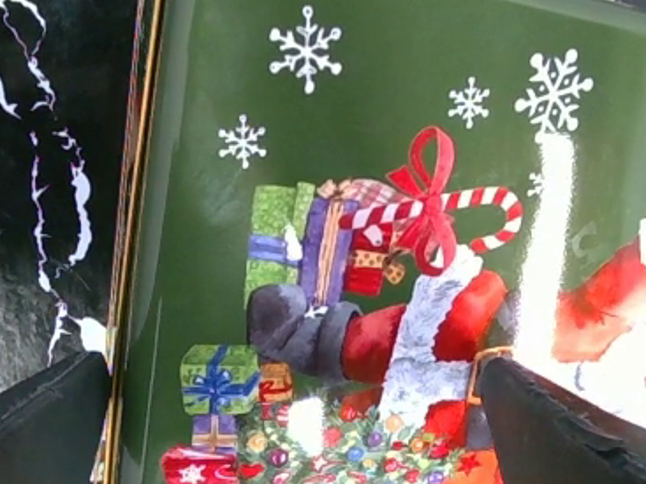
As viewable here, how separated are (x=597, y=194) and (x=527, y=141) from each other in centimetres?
2.2

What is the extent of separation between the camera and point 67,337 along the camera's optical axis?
187 millimetres

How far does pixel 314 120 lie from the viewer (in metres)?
0.127

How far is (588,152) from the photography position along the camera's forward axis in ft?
0.479

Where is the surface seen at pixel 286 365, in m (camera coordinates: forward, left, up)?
(0.138, 0.008, -0.025)

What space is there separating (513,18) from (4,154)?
0.122m

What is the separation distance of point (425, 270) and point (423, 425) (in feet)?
0.120

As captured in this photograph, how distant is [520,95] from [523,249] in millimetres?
32

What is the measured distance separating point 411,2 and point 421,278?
0.053m

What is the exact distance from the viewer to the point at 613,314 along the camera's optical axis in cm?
16.0

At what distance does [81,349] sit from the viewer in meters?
0.190

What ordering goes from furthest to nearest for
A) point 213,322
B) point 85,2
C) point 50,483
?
point 85,2 > point 213,322 > point 50,483

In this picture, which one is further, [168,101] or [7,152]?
[7,152]

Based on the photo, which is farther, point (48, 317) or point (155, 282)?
point (48, 317)

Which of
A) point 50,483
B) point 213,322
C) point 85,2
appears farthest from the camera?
point 85,2

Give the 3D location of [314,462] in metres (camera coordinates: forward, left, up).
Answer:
(0.146, 0.002, -0.048)

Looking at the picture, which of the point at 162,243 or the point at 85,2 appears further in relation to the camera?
the point at 85,2

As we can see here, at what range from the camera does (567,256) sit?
0.497 ft

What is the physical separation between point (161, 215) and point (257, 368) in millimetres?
37

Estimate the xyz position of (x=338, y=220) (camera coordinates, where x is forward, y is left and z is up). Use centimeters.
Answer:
(13.3, -0.3, 0.4)

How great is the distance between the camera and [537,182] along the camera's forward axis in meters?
0.144

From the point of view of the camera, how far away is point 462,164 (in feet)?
0.452

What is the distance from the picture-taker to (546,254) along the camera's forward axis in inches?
5.89
